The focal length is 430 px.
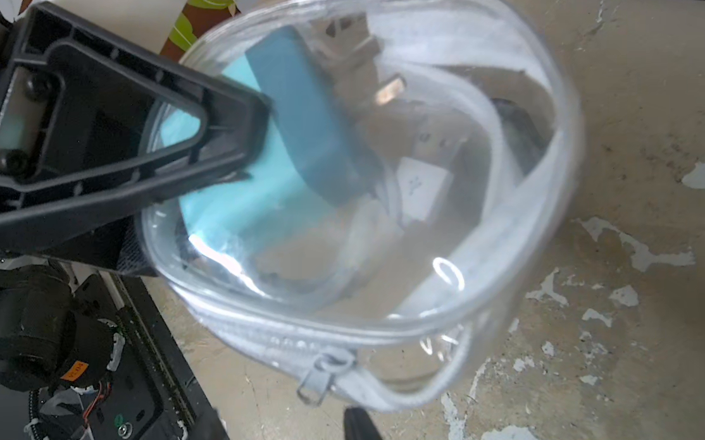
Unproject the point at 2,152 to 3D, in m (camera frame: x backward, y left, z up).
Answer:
(-0.096, 0.091, 0.016)

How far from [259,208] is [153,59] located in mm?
47

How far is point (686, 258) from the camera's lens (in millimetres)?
326

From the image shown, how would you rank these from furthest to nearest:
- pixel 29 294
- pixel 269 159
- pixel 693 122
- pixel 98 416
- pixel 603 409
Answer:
pixel 98 416 → pixel 693 122 → pixel 29 294 → pixel 603 409 → pixel 269 159

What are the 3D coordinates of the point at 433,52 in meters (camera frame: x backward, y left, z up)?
(-0.100, -0.018, 0.036)

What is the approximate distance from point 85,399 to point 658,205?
20.46 inches

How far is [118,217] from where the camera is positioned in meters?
0.098

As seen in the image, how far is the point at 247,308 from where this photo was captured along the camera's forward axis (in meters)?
0.097

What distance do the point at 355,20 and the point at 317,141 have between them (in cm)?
3.3

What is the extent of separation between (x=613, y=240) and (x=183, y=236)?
331 millimetres

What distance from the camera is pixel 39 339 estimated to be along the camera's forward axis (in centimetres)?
32.7

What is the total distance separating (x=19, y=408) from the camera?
0.436 m

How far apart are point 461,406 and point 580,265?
12.8 centimetres

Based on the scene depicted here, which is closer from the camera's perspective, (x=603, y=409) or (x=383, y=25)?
(x=383, y=25)

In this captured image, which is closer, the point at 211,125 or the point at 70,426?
the point at 211,125

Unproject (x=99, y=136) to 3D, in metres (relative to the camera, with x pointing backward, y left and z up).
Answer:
(-0.120, 0.079, 0.024)

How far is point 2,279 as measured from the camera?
1.070ft

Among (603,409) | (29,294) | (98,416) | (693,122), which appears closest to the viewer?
(603,409)

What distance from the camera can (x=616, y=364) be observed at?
31.3 cm

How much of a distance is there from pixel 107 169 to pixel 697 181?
0.388 m

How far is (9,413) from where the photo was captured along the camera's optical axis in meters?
0.436

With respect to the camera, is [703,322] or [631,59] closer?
[703,322]

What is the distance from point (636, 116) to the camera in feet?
1.235
